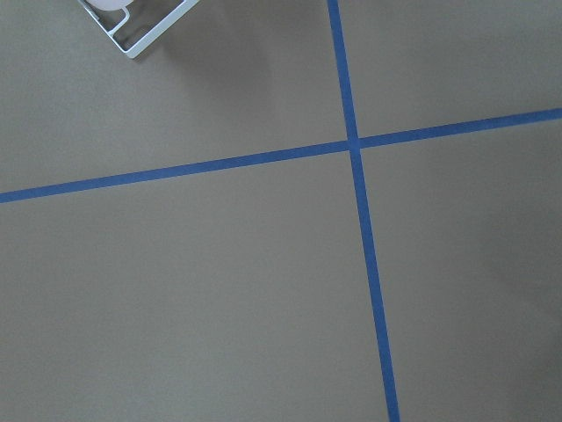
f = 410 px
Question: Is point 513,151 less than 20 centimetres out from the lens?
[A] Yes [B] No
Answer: B

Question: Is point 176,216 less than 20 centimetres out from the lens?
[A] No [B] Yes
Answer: A

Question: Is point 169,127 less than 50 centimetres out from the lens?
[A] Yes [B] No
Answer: A

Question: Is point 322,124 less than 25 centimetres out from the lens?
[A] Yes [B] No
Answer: B

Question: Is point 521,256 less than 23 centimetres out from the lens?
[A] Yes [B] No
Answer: B

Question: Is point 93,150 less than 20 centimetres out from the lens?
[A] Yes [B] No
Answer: B

